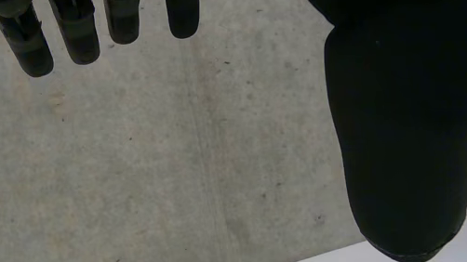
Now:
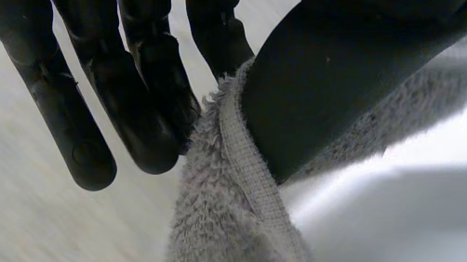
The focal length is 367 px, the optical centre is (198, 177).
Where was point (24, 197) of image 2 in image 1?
[104, 147]
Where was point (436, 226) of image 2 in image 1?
out of view
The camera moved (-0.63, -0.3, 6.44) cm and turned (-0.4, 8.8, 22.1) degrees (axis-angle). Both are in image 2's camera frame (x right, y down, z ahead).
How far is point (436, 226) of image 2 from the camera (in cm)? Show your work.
In image 1: out of view, so can't triangulate
Estimated depth ≈ 50.6 cm
